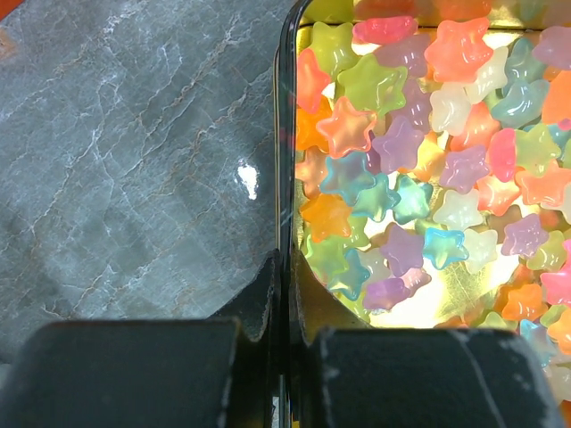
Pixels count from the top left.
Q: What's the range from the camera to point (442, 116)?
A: About 141 millimeters.
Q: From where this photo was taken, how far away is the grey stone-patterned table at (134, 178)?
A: About 175 millimeters.
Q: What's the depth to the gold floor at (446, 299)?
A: About 163 millimeters.
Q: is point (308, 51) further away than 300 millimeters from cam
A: No.
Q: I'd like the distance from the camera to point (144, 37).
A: About 157 millimeters.
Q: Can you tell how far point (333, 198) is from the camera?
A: About 147 millimeters.
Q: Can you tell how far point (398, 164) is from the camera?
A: About 144 millimeters.
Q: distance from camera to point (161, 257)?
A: About 186 millimeters.
